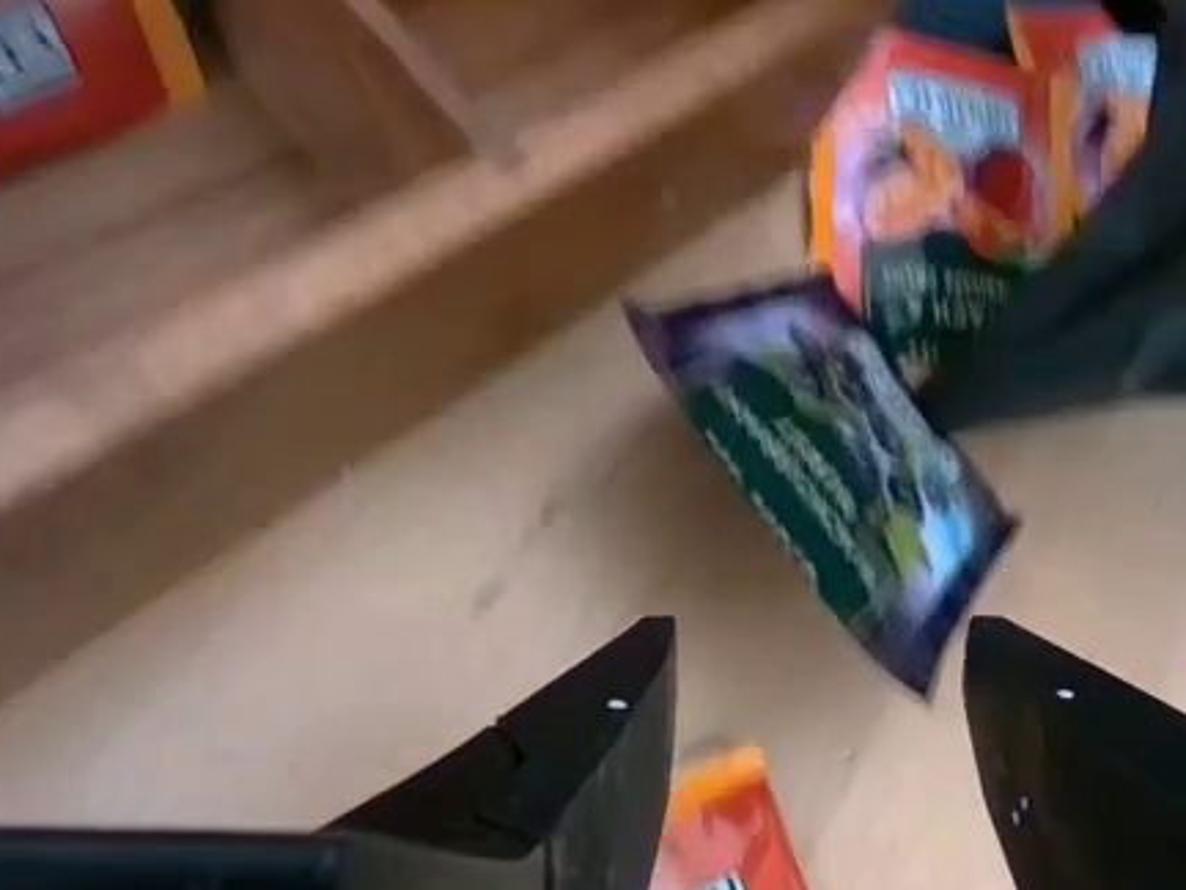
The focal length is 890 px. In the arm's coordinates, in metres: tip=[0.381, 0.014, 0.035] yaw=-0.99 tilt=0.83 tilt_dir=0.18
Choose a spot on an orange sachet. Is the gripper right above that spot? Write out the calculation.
Orange sachet: pixel (720, 880)
Spot straight below the gripper: (689, 707)
Offset right in the picture ≈ 0.004 m
Offset up in the picture ≈ -0.024 m
Picture right, in the arm's axes = (cos(yaw), sin(yaw)) = (cos(-0.99), sin(-0.99)) = (0.549, -0.836)
Picture up, in the arm's axes = (-sin(yaw), cos(yaw)) = (0.836, 0.549)
Move = offset right × picture right + offset up × picture up = 0.004 × (0.549, -0.836) + (-0.024) × (0.836, 0.549) = (-0.018, -0.017) m
Target = tip + move = (0.381, 0.014) + (-0.018, -0.017) = (0.363, -0.003) m
Distance to move = √((-0.018)² + (-0.017)²) = 0.025 m
Lined up (within 0.02 m)? 0.025 ≥ 0.02, so no
